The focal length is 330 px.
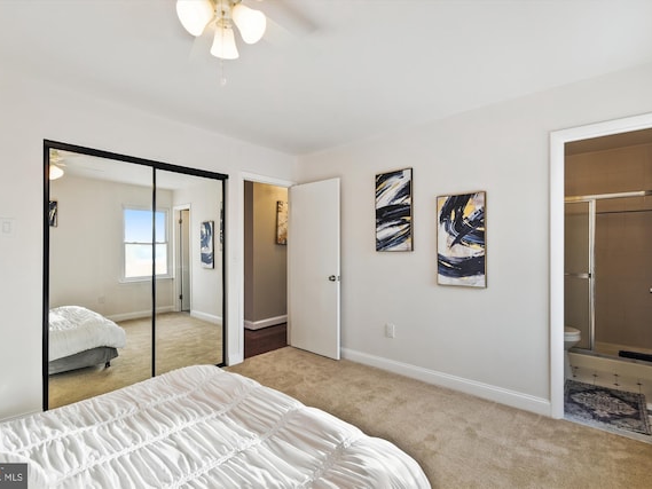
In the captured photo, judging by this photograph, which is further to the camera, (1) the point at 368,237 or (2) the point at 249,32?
(1) the point at 368,237

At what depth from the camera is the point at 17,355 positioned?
7.11 feet

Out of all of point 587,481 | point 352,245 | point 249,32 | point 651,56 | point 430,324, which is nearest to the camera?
point 249,32

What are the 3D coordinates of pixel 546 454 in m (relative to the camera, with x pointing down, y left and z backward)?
(1.28, -1.34, -2.06)

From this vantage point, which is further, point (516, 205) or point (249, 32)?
point (516, 205)

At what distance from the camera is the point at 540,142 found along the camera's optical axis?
2592mm

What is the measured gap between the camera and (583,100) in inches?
95.9

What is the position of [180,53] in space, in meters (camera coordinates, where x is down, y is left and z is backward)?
(-1.17, 0.89, -1.98)

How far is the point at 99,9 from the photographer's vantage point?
5.22 feet

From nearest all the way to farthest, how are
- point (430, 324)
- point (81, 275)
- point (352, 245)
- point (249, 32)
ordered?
point (249, 32)
point (81, 275)
point (430, 324)
point (352, 245)

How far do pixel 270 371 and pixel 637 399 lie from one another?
3187 millimetres

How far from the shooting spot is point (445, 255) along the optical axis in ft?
9.95

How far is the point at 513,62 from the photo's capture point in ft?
7.15

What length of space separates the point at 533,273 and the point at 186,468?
265 centimetres

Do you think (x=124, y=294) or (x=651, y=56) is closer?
(x=651, y=56)

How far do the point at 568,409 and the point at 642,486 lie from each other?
0.90 meters

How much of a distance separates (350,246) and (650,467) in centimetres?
272

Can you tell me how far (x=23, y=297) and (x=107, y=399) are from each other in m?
1.34

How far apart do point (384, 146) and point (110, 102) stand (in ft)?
8.26

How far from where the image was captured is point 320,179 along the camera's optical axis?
407 cm

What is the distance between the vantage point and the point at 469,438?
222cm

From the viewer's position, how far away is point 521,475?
1.86m

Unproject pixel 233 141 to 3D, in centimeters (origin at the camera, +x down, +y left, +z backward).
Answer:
(-113, 102, -356)
